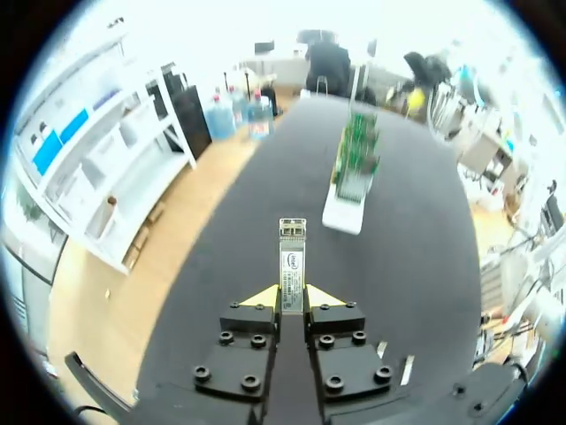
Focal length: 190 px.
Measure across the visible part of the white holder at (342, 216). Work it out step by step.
Physical span: about 8.3 cm
Opposite edges: (325, 204), (363, 214)
Span in pixels = sqrt((363 - 325)^2 + (214 - 204)^2) = 39 px
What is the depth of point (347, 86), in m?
1.650
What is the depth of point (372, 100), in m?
1.928
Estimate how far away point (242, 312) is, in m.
0.078
